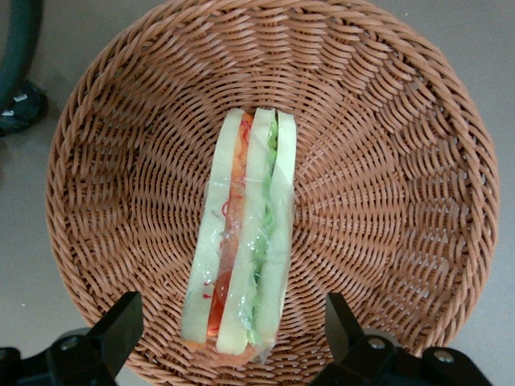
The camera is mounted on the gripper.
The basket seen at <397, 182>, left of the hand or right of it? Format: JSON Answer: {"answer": "right"}
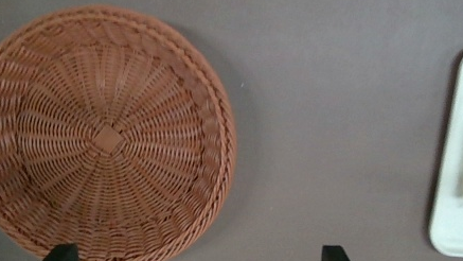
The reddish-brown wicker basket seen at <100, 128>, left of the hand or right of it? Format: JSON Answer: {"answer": "left"}
